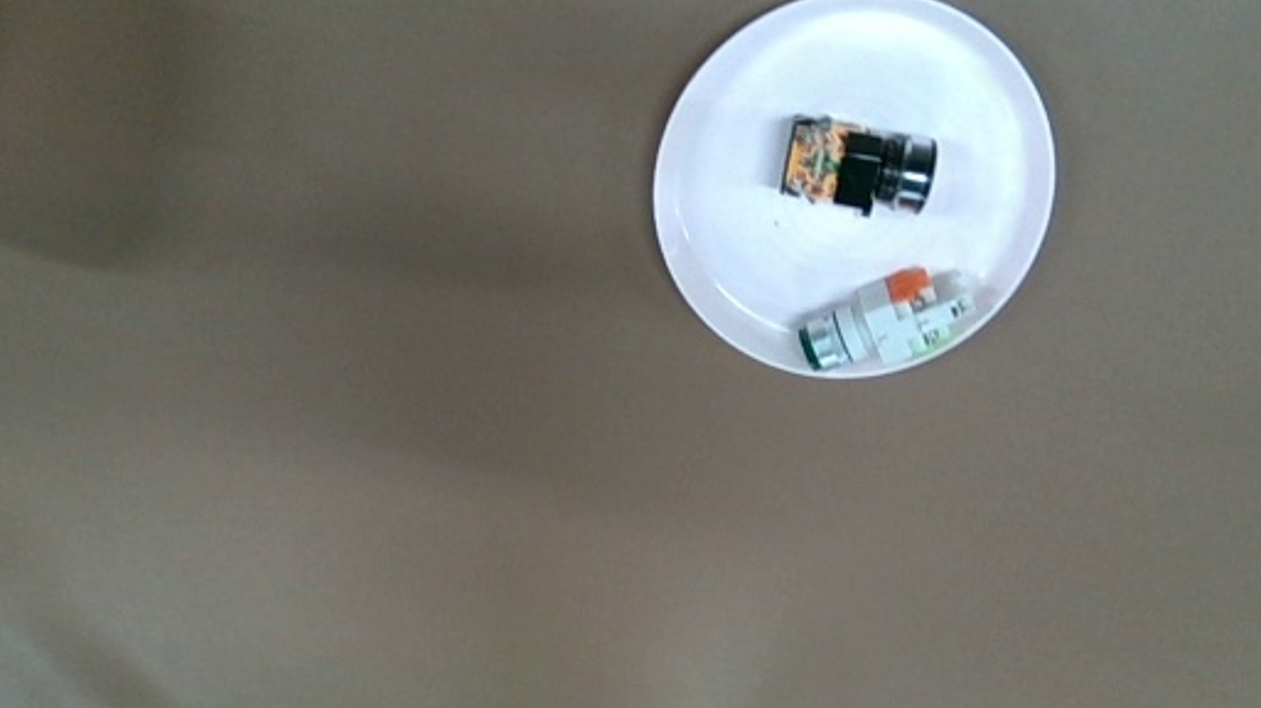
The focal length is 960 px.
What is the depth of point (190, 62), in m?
0.479
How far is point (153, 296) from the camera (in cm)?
54.4
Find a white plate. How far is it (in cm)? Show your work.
Location: (881, 60)
Endpoints: (655, 184), (1053, 184)
Span in pixels = 1053 - 655 = 398 px
Physical span ~ 18.5 cm
Depth = focal length * physical span / span in pixels = 960 * 18.5 / 398 = 44.6 cm
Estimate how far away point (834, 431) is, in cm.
52.3
